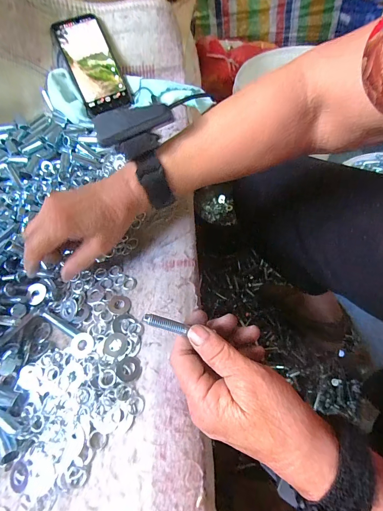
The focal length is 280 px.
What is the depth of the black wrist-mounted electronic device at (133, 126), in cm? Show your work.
Edges: (96, 137), (171, 109)
True size parallel to the image plane ≈ 7.0 cm
Apparent size = sqrt((171 - 96)^2 + (137 - 109)^2) = 80 px
Depth = focal length * true size / apparent size = 280 * 7.0 / 80 = 24.5 cm
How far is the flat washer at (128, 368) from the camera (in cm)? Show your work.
Edges: (115, 370), (141, 370)
True size parallel to the image plane ≈ 2.3 cm
Apparent size = 141 - 115 = 26 px
Depth = focal length * true size / apparent size = 280 * 2.3 / 26 = 24.8 cm
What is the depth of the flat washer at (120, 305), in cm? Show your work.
Edges: (107, 305), (131, 305)
True size parallel to the image plane ≈ 2.4 cm
Apparent size = 131 - 107 = 24 px
Depth = focal length * true size / apparent size = 280 * 2.4 / 24 = 28.0 cm
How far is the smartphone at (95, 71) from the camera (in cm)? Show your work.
Edges: (70, 18), (111, 109)
True size parallel to the image plane ≈ 16.1 cm
Apparent size = sqrt((111 - 70)^2 + (109 - 18)^2) = 100 px
Depth = focal length * true size / apparent size = 280 * 16.1 / 100 = 45.1 cm
